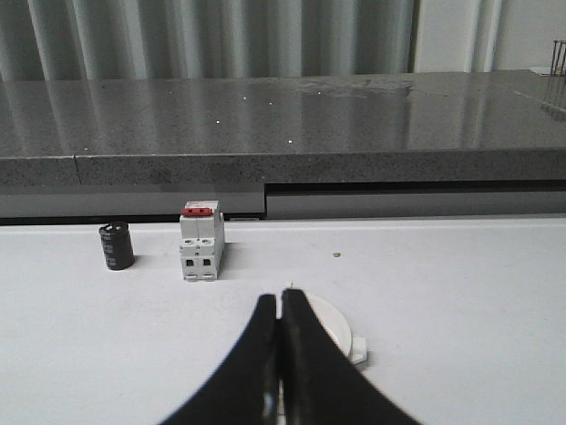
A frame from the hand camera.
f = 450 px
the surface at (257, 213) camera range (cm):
60.1
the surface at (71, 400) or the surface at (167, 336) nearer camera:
surface at (71, 400)
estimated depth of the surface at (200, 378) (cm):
35.4
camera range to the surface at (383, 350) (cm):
37.7
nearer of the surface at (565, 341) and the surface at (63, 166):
surface at (565, 341)
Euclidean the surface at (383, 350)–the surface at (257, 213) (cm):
27.7
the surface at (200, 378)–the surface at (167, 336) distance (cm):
6.0
